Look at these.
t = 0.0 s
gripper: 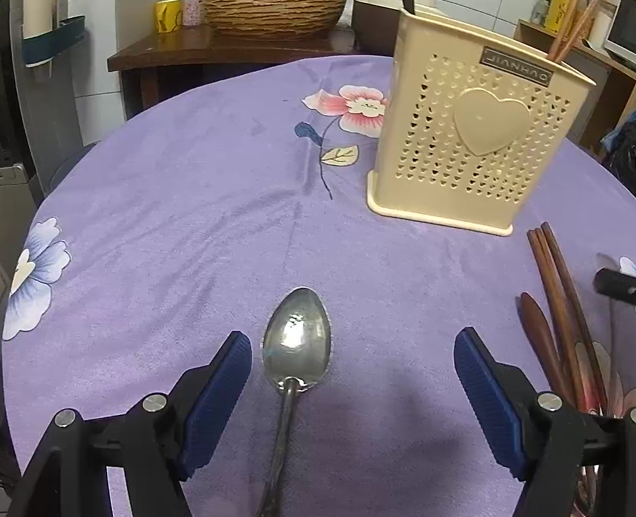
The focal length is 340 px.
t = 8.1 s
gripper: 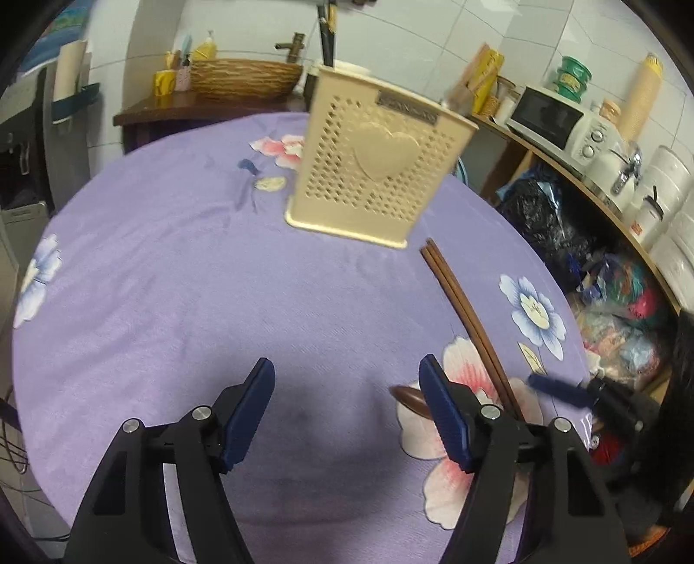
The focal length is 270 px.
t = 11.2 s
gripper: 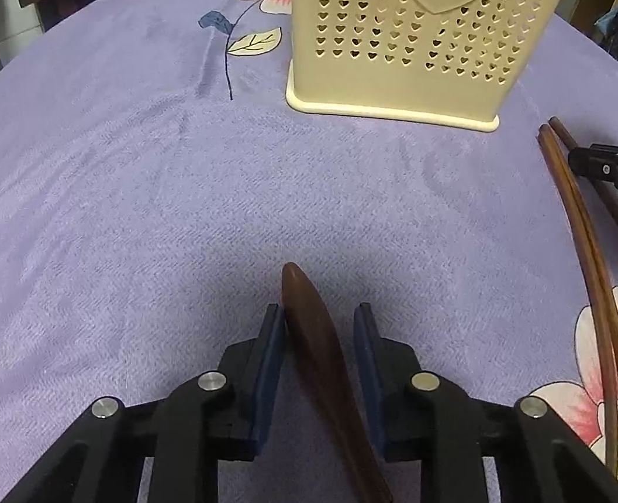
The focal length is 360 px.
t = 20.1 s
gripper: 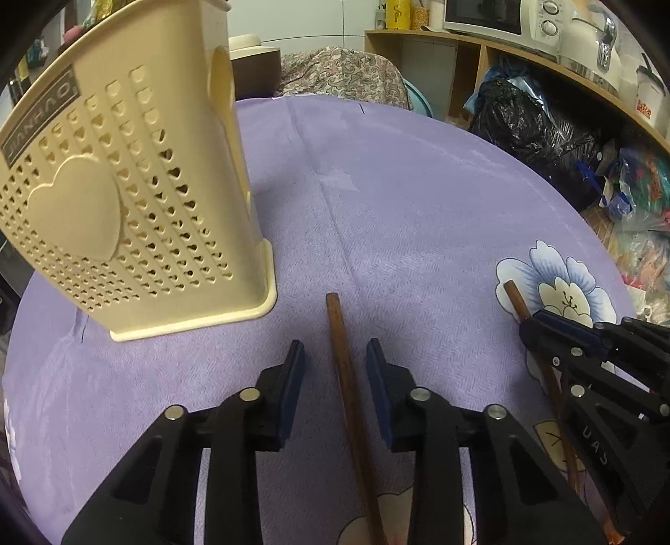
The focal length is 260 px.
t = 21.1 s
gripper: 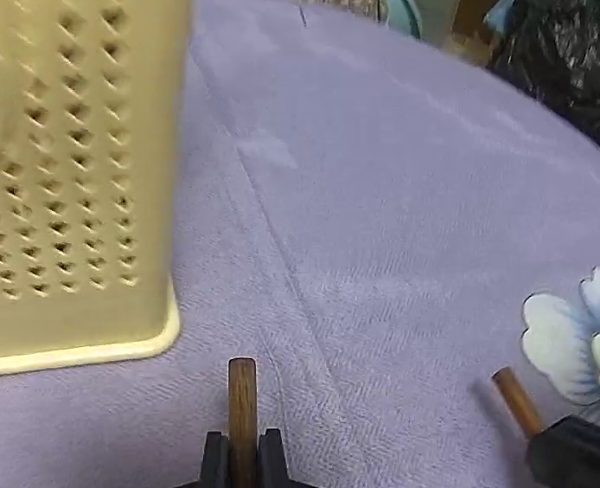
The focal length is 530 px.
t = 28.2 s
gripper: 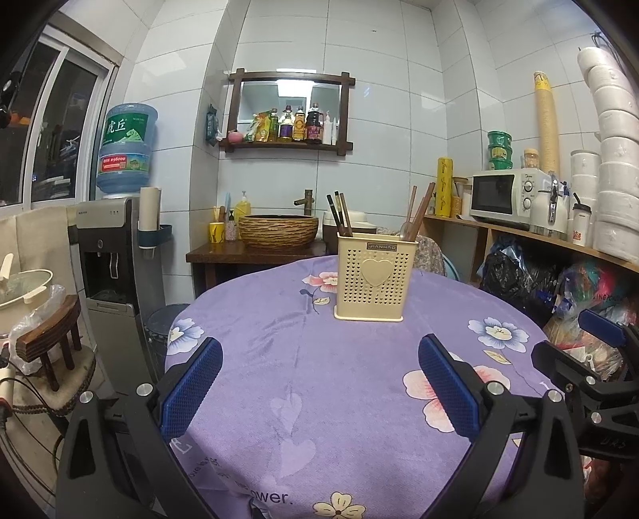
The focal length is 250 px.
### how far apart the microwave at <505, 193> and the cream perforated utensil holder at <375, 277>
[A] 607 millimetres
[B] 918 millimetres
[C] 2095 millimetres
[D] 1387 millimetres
B

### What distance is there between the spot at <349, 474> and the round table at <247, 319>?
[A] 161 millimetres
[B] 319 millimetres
B

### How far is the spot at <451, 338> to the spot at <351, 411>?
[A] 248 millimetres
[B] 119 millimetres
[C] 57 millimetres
A

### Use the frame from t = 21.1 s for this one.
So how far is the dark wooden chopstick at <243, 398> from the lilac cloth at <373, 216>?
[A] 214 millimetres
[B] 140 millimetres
B

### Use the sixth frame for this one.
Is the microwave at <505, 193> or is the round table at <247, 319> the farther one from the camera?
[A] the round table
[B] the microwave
B

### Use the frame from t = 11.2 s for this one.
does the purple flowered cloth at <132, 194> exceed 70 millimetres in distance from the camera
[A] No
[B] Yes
B

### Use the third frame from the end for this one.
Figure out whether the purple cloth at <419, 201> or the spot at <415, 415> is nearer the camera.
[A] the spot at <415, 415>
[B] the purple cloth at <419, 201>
A

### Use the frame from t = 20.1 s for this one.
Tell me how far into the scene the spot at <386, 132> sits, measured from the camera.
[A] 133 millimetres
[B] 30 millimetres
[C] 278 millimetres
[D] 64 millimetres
C

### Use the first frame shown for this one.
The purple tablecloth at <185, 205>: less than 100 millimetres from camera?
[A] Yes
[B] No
B

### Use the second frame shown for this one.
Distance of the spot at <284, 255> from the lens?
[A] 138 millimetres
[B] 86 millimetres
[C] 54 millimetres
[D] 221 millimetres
D

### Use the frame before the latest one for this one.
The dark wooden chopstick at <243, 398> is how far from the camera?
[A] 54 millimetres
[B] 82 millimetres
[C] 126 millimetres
C

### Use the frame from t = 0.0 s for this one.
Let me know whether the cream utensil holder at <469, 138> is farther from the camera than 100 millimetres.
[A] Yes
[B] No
A

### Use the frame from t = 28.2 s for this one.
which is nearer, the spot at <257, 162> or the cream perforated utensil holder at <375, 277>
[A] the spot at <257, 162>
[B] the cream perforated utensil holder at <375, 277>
B

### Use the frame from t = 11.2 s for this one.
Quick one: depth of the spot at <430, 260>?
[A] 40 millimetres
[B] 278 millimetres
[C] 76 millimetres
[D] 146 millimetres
D

